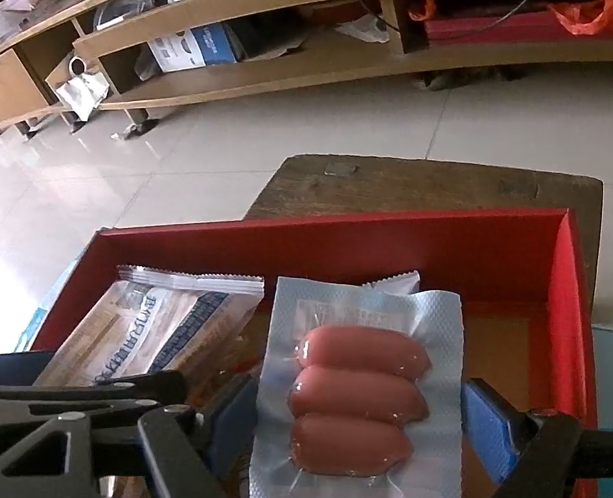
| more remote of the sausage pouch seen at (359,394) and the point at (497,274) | point at (497,274) |
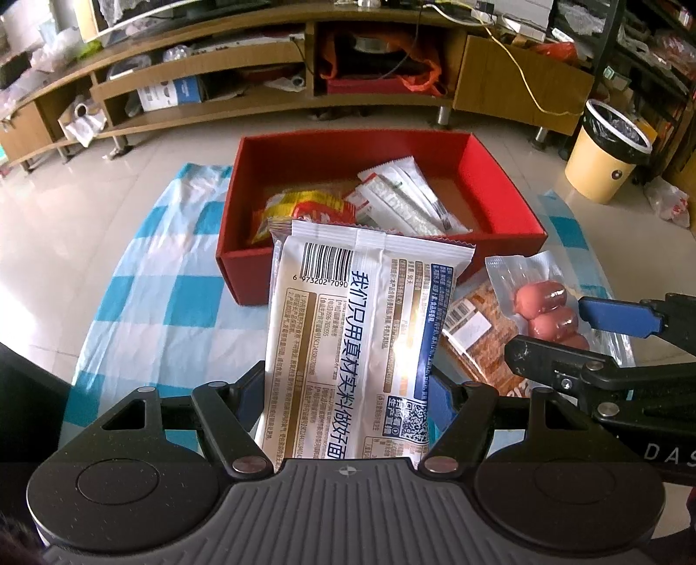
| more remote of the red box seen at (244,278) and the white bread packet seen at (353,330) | red box |
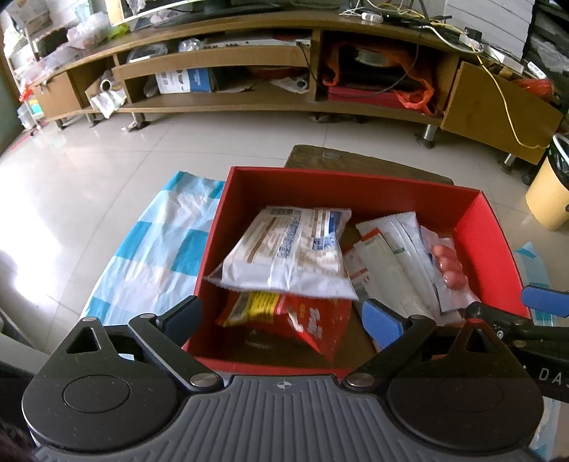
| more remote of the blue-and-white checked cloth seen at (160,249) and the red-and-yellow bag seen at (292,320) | blue-and-white checked cloth |
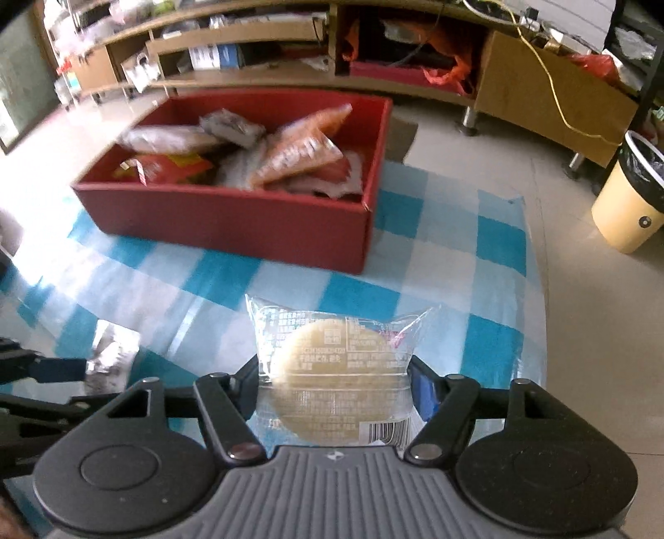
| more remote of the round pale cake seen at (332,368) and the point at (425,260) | point at (425,260) |
